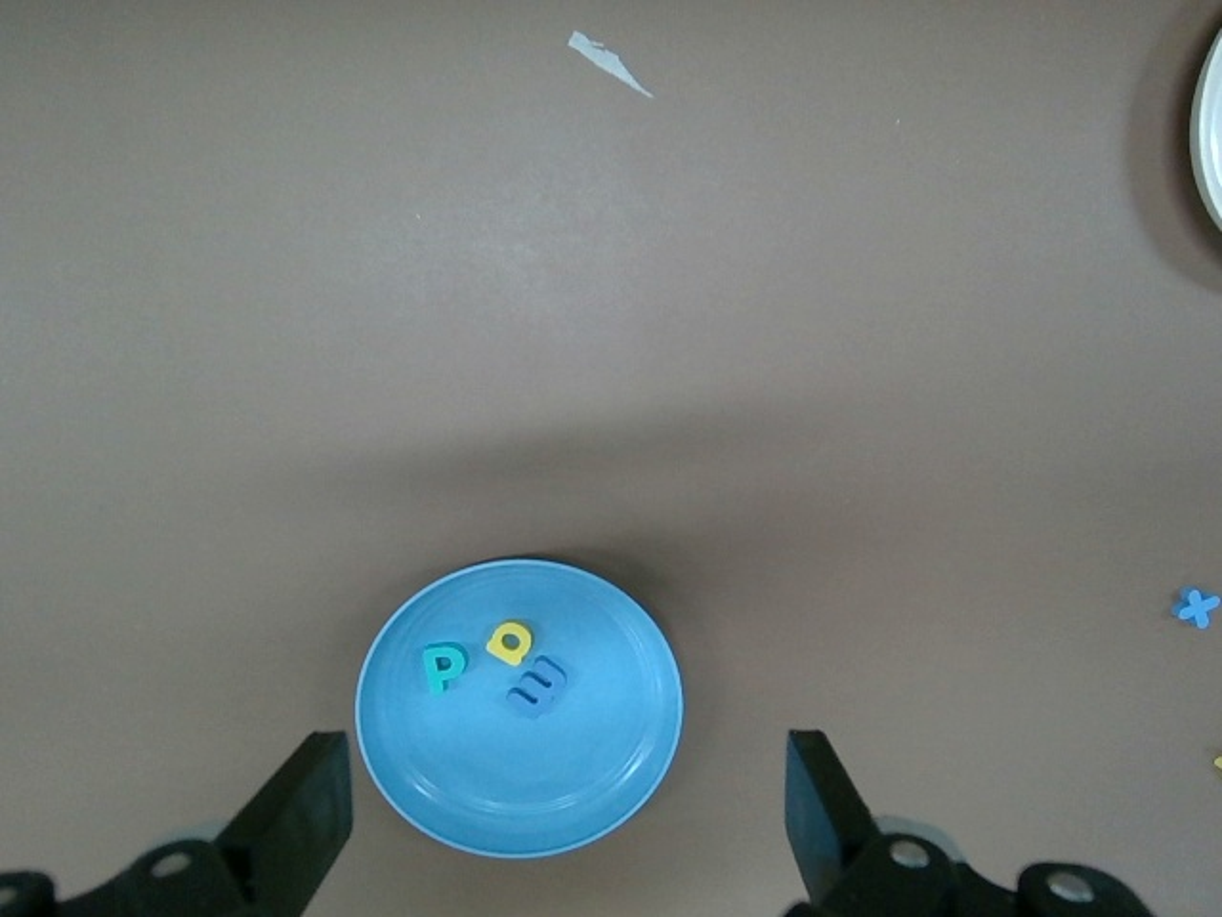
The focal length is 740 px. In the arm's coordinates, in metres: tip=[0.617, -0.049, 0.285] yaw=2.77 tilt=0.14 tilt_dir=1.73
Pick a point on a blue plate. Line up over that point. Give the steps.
Blue plate: pixel (527, 759)
Spot straight below the gripper: (564, 471)
Error right in the image ≈ -0.032 m
Error up in the image ≈ -0.186 m
Image right, in the arm's axes = (cos(yaw), sin(yaw)) = (cos(2.77), sin(2.77)) = (-0.932, 0.363)
Image up, in the arm's axes = (-sin(yaw), cos(yaw)) = (-0.363, -0.932)
Move = error right × image right + error up × image up = -0.032 × (-0.932, 0.363) + (-0.186) × (-0.363, -0.932) = (0.097, 0.162) m
Target = tip + move = (0.617, -0.049) + (0.097, 0.162) = (0.714, 0.113) m
Length of the move = √(0.097² + 0.162²) = 0.189 m
Lined up before moving (within 0.02 m)? 0.189 ≥ 0.02, so no
